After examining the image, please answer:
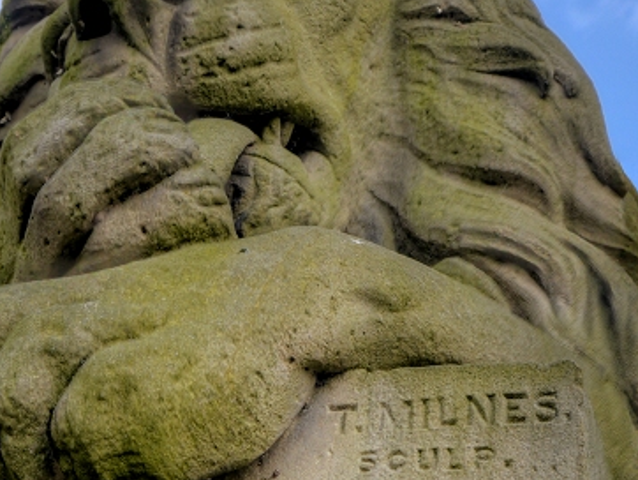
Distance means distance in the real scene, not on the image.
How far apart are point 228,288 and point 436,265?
82cm

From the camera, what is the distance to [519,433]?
98.1 inches

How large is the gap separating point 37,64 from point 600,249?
2.09 m

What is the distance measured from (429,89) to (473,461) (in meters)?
1.53

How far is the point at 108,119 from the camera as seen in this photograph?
298 cm

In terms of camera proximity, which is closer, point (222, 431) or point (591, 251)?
point (222, 431)

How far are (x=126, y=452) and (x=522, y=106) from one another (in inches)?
69.1

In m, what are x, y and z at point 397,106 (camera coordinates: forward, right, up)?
(3.78, 0.23, 0.39)

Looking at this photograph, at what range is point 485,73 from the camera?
3722mm

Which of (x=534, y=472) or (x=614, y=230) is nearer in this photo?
(x=534, y=472)

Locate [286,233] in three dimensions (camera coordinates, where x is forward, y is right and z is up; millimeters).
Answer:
(2795, -70, 13)

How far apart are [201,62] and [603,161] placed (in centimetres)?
120

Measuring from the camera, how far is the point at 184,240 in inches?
115

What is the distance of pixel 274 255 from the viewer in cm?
270

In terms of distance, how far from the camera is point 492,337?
2.84 meters

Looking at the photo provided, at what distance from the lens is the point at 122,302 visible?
2.63 m

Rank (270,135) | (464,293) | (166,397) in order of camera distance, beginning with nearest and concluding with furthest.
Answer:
(166,397) < (464,293) < (270,135)

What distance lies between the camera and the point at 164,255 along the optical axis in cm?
285

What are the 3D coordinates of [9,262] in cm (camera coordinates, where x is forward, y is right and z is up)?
(316, -75, -5)

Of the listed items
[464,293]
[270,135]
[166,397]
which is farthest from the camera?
[270,135]

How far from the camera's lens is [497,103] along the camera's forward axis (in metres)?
3.64

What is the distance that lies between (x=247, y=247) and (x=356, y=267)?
0.24m

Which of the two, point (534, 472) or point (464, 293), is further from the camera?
point (464, 293)
